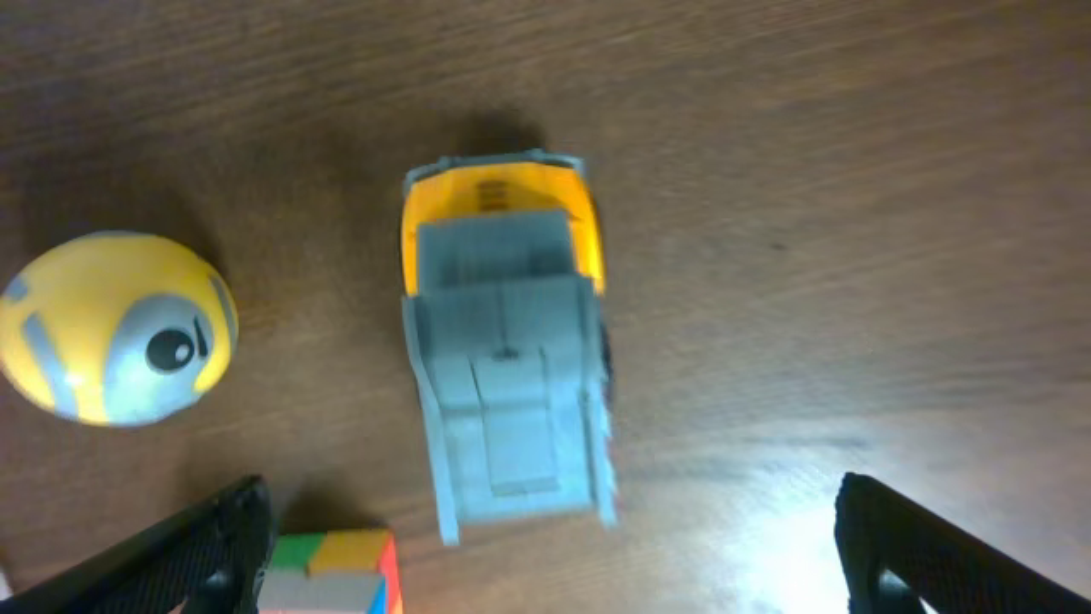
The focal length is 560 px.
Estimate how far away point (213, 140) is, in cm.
19.5
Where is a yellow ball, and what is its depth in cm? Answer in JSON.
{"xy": [120, 318], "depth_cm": 14.7}
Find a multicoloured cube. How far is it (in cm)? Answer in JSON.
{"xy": [331, 573], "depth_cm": 18.6}
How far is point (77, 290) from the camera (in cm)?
14.6
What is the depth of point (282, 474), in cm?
20.7
